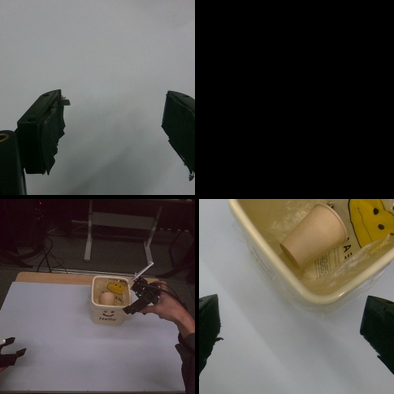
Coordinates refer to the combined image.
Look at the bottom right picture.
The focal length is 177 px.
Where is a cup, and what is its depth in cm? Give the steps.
Position in the image: (314, 236)
Edge pixels: (294, 259), (337, 215)
Size in the image = sqrt((337 - 294)^2 + (259 - 215)^2) = 62 px
Actual size ≈ 8.3 cm
Depth = focal length * actual size / size in the image = 177 * 8.3 / 62 = 23.7 cm
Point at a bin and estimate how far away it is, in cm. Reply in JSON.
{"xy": [327, 298], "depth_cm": 15.8}
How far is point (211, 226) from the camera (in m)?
0.313
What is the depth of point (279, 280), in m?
0.175
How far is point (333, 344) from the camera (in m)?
0.299
